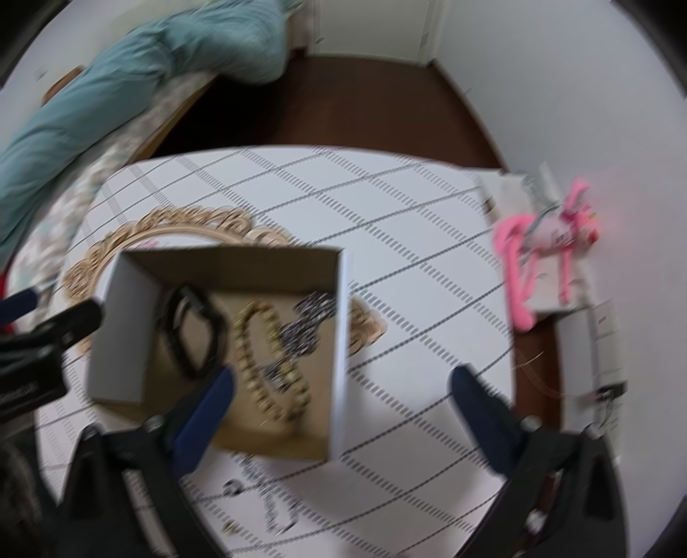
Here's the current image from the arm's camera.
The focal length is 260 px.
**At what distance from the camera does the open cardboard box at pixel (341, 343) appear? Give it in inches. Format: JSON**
{"estimate_in": 5.3}

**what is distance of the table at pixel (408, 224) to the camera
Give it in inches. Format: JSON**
{"estimate_in": 9.9}

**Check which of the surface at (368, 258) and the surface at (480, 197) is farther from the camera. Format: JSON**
{"estimate": "surface at (480, 197)"}

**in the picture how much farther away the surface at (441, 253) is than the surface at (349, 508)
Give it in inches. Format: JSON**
{"estimate_in": 3.4}

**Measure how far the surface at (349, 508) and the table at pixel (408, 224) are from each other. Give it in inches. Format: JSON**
{"estimate_in": 10.3}

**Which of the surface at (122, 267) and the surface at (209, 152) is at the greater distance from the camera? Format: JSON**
{"estimate": "surface at (209, 152)"}

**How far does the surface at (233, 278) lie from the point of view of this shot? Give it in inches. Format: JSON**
{"estimate_in": 7.5}

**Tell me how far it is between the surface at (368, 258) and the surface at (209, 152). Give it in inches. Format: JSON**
{"estimate_in": 10.3}

